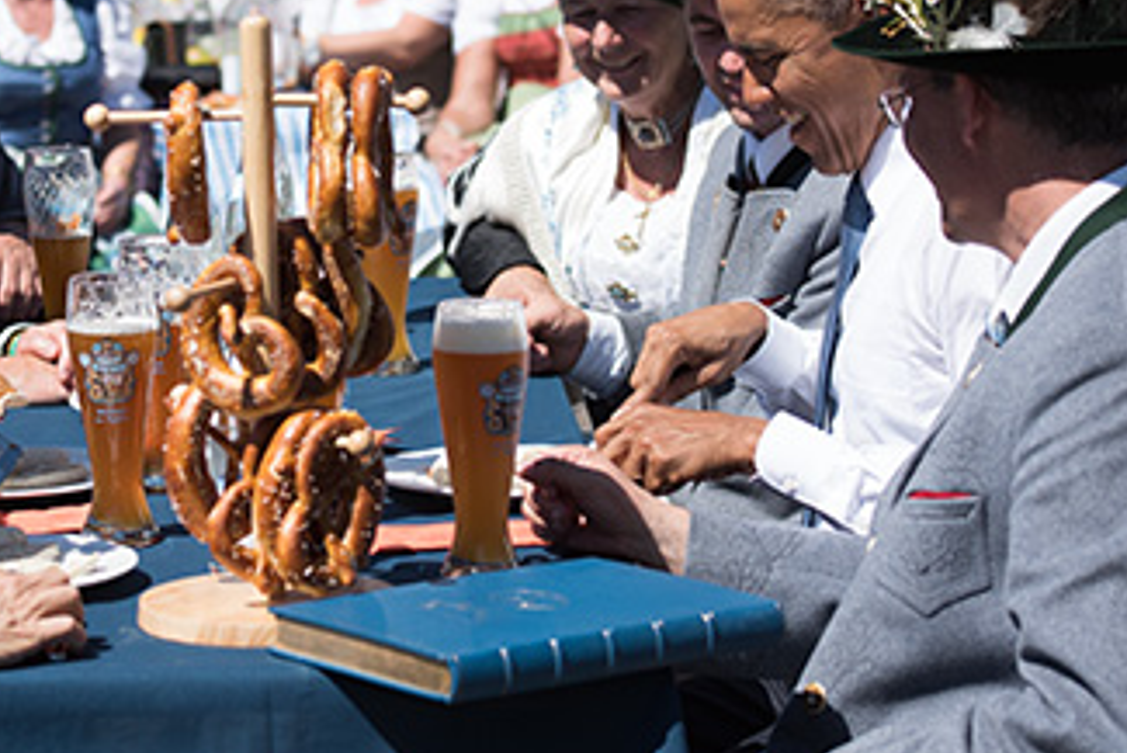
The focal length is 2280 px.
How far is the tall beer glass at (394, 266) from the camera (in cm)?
369.9
